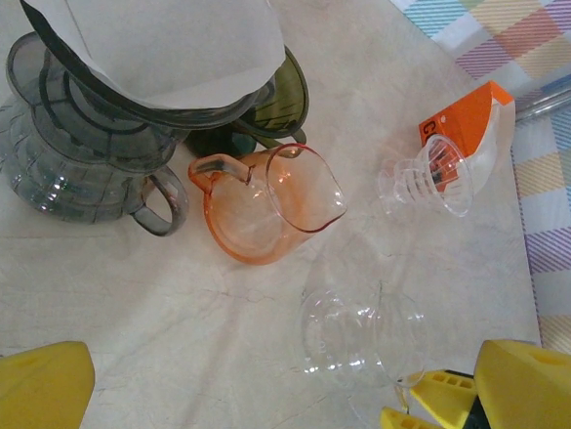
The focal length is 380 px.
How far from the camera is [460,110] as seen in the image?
55.9 cm

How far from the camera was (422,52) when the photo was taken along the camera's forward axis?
2.315 ft

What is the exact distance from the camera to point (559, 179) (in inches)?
32.54

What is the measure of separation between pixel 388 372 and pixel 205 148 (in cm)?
32.1

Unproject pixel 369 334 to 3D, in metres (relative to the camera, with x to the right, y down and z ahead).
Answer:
(0.096, 0.137, 0.436)

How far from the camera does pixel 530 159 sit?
88.6cm

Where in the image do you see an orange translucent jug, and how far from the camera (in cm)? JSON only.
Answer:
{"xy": [266, 210], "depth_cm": 29.6}

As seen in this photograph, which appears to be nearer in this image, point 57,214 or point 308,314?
point 57,214

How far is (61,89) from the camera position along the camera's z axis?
0.642ft

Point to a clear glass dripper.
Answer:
(364, 334)

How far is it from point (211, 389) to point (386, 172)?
0.36m

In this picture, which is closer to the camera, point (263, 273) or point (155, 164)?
point (155, 164)

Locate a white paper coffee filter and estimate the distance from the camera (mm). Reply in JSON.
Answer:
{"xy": [159, 39], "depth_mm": 191}

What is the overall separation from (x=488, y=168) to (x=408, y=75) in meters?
0.22

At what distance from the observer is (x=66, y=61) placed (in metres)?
0.13

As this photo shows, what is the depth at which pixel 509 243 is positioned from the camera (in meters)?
0.74

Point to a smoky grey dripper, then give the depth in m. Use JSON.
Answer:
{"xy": [66, 151], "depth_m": 0.193}

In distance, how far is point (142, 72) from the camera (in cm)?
20.2

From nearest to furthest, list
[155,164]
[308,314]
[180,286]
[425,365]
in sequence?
[155,164], [180,286], [308,314], [425,365]

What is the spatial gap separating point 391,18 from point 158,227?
590 millimetres

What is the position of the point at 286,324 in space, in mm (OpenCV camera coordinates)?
(1, 106, 368)
